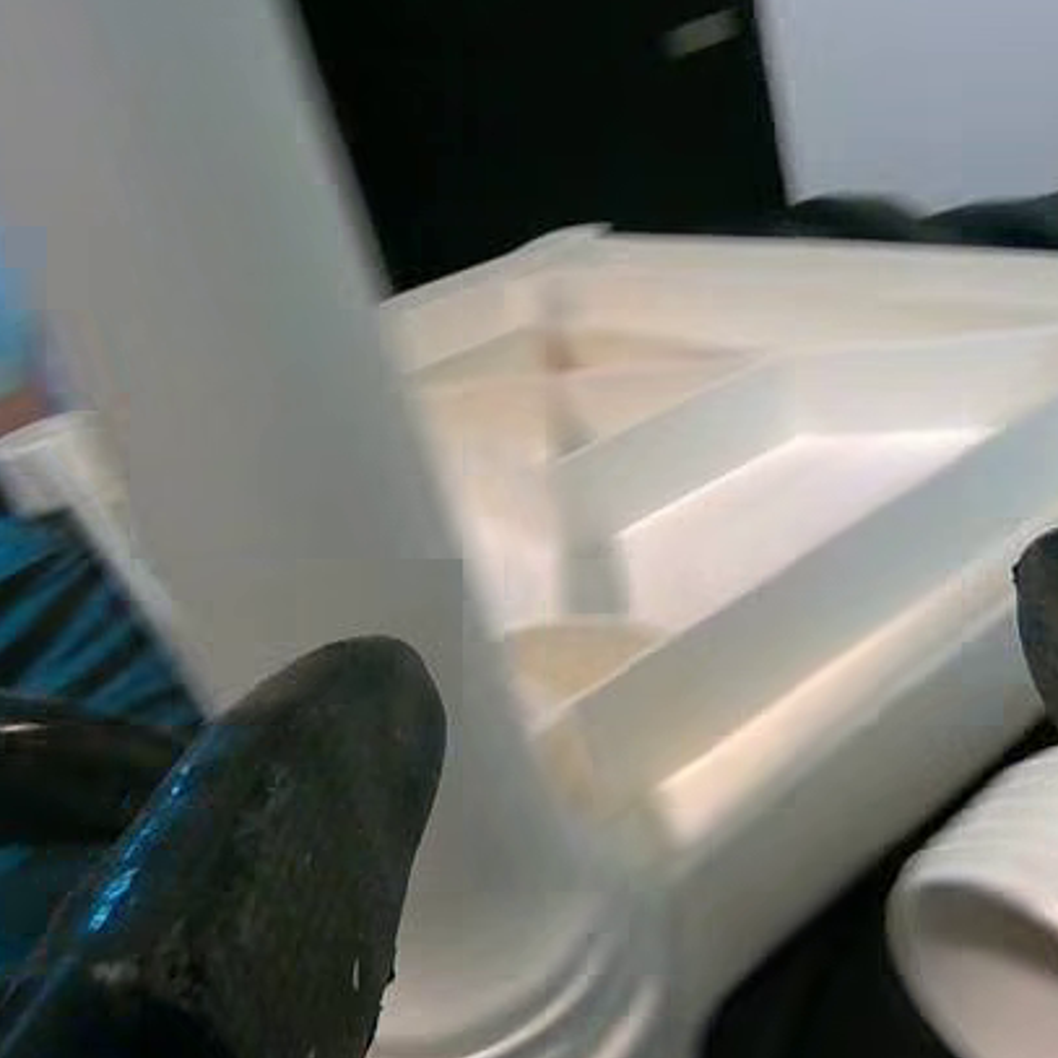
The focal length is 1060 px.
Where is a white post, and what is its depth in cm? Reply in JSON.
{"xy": [105, 37], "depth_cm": 8.8}
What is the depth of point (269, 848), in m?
0.066
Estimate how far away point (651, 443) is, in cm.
35.2
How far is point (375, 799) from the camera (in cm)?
8.3
